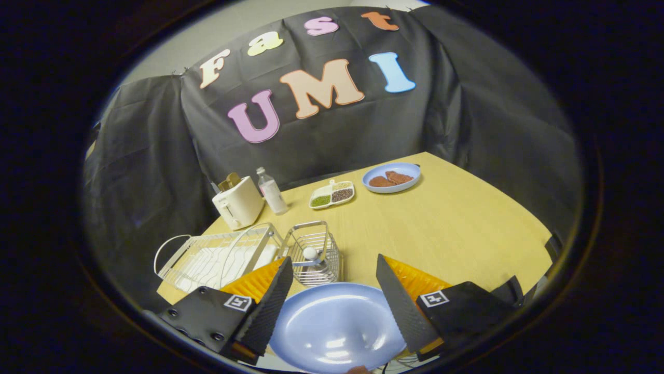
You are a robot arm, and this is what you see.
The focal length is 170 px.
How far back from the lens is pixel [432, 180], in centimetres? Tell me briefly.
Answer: Pixel [432, 180] lies at roughly 47.0 cm from the camera.
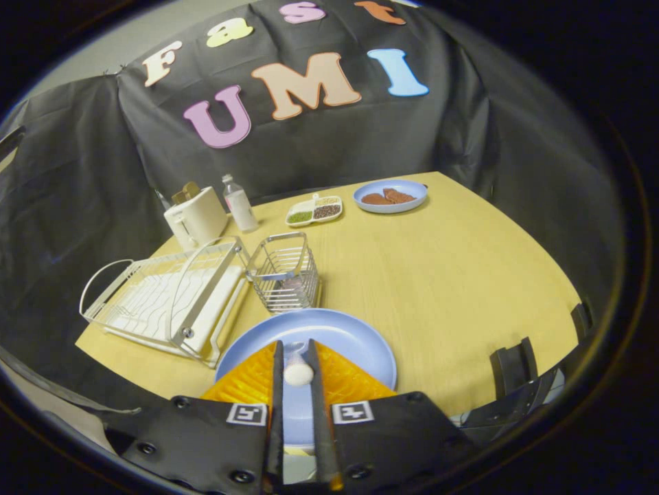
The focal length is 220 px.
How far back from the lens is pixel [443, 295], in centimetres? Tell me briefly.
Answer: Pixel [443, 295] lies at roughly 29.6 cm from the camera.
